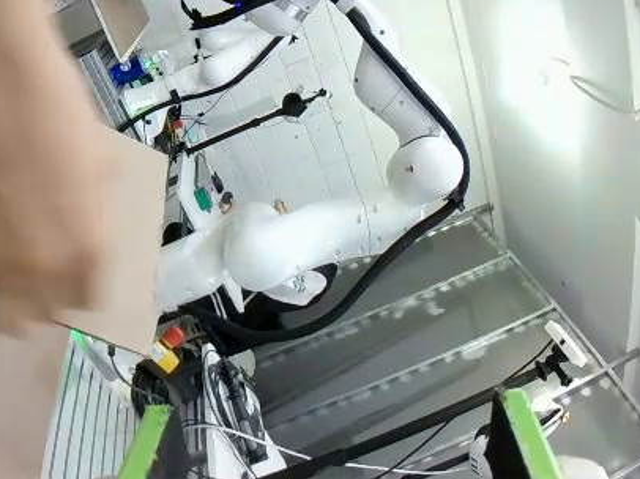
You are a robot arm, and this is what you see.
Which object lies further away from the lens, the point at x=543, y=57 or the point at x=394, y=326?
the point at x=394, y=326
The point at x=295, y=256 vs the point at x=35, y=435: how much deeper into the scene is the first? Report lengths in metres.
0.44 meters
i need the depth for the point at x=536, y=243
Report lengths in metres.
3.81 meters
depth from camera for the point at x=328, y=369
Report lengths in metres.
3.92 meters
